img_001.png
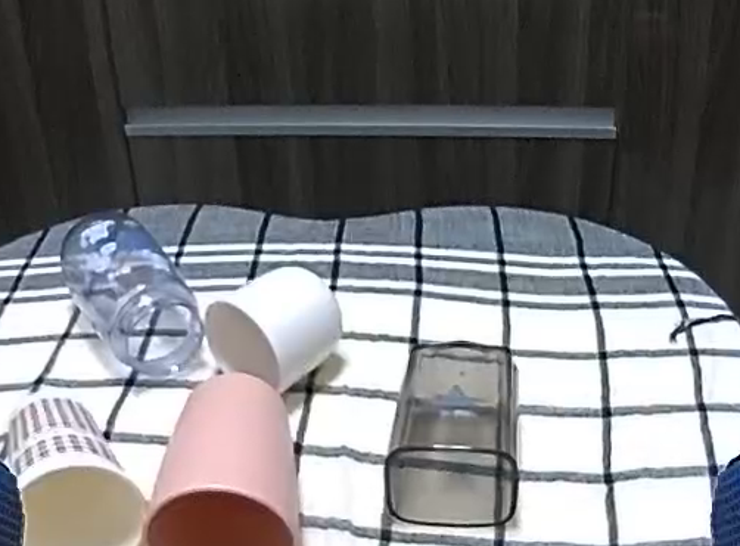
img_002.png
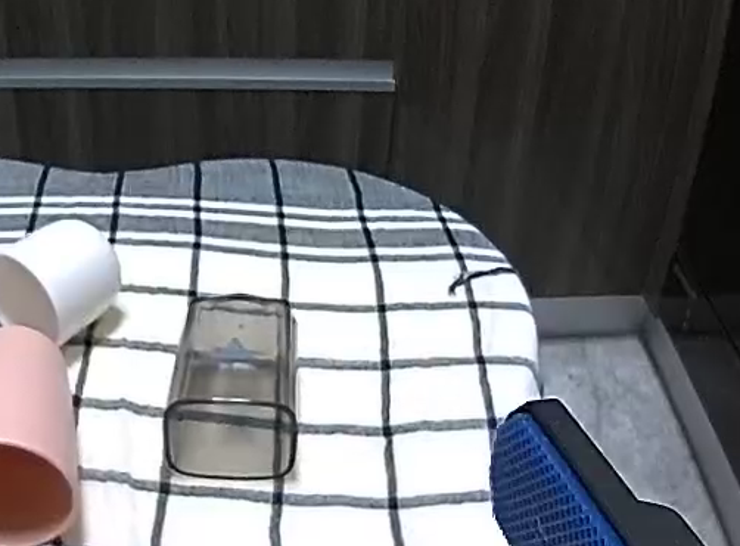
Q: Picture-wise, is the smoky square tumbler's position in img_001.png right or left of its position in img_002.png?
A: right
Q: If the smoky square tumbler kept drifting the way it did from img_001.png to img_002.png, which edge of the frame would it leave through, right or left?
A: left
